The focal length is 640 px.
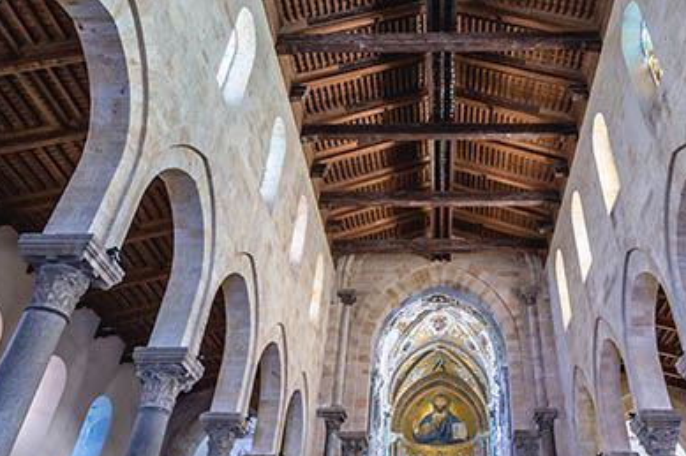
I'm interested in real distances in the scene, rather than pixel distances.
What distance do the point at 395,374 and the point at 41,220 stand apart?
62.7 feet

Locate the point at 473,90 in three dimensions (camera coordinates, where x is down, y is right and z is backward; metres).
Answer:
(-3.16, 3.02, -14.39)

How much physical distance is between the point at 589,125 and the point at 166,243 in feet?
28.0

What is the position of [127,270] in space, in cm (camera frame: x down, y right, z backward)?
(80, -405, -1332)

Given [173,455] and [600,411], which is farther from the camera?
[173,455]

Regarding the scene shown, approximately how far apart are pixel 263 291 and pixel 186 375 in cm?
314

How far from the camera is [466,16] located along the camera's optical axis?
1290 centimetres

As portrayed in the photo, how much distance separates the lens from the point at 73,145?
10.4 meters

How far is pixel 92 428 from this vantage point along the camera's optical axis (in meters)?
15.5

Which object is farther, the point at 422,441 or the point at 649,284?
the point at 422,441

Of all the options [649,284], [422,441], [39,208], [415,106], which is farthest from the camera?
[422,441]

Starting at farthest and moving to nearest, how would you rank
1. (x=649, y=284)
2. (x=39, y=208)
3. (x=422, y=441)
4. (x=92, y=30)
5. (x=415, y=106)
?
1. (x=422, y=441)
2. (x=415, y=106)
3. (x=39, y=208)
4. (x=649, y=284)
5. (x=92, y=30)

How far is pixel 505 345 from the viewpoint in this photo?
54.5 ft

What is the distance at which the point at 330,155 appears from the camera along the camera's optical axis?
49.7 feet

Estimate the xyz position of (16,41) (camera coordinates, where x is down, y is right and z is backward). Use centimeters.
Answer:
(-231, -392, -857)

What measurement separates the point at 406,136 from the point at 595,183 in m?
4.03

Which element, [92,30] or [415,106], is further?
[415,106]

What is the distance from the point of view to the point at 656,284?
9.29 meters

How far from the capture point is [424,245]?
17.0 m

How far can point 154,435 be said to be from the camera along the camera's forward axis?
7.83 m

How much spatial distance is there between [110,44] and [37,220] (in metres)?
5.86

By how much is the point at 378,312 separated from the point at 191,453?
18.8 ft

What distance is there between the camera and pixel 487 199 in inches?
584
